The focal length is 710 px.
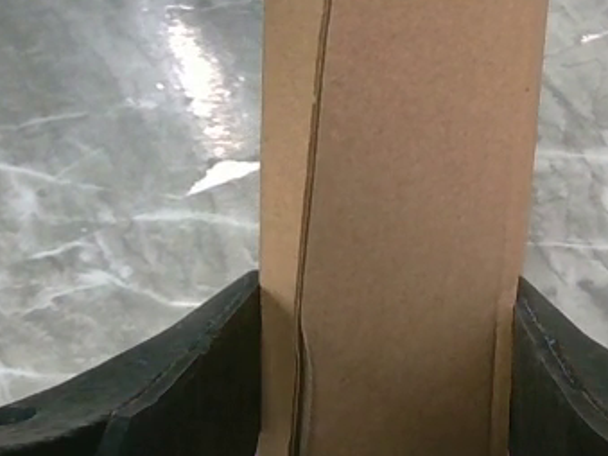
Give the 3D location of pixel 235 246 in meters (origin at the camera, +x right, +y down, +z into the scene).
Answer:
(-0.021, 0.006, 0.235)

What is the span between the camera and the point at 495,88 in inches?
4.62

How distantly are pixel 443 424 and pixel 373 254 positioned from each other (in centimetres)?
3.3

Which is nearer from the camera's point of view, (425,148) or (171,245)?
(425,148)

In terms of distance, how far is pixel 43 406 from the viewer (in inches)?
3.33

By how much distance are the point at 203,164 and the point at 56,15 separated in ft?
0.220

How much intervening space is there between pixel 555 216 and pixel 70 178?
0.157 meters

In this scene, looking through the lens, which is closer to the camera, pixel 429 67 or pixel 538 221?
pixel 429 67

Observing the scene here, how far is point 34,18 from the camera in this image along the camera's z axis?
0.238 meters

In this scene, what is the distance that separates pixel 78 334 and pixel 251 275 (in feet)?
0.428

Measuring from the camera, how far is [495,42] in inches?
4.57

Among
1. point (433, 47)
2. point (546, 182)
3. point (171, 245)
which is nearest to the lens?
point (433, 47)

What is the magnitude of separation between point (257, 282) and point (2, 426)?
0.208 feet

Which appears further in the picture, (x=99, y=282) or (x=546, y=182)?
(x=99, y=282)

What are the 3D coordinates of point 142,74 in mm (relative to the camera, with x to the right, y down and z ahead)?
(-51, -49, 234)

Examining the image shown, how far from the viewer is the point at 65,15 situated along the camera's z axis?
0.775 ft

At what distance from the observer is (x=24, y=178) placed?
245 millimetres

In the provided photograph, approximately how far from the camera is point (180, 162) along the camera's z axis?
0.771 ft

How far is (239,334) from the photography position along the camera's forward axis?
0.354ft

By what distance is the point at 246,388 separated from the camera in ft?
0.321

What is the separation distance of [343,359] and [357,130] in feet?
0.128

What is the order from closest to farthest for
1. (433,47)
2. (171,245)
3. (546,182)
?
(433,47) < (546,182) < (171,245)

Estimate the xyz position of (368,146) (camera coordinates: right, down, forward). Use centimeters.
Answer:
(1.1, -1.4, 11.7)
